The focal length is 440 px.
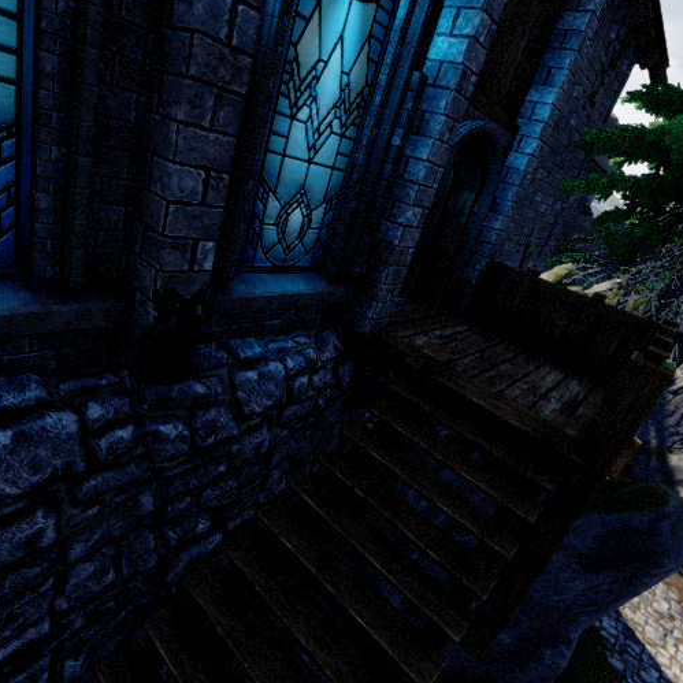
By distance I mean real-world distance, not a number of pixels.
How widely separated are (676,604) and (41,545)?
1852cm

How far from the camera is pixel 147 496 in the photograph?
3.60 metres

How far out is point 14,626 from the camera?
3.07m

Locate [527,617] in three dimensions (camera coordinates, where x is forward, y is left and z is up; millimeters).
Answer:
(8166, -3326, -4971)

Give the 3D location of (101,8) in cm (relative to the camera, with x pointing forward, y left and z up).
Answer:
(230, 131, 182)

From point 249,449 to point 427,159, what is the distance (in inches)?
143

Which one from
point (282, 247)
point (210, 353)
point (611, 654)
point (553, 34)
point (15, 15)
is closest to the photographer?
point (15, 15)

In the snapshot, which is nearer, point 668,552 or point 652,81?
point 668,552

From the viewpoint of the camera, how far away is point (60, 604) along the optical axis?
331 cm

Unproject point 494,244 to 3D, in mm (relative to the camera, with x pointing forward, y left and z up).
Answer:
(7588, -2599, 1669)

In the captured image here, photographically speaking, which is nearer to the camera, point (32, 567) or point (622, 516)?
point (32, 567)

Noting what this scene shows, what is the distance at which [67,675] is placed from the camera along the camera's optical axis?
3574 millimetres

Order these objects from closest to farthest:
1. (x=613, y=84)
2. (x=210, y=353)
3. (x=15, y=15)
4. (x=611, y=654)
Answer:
(x=15, y=15), (x=210, y=353), (x=613, y=84), (x=611, y=654)

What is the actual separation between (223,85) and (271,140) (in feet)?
3.57

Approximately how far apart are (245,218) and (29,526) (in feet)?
9.22

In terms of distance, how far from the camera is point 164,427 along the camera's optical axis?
352cm

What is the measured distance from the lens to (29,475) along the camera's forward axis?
2740mm

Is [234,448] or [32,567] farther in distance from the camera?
[234,448]

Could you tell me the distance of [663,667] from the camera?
12.6 metres

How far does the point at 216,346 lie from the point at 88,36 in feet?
8.53

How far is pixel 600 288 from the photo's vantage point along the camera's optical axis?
1431cm

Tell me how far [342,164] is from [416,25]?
1.45 metres

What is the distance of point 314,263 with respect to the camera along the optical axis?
16.3 ft
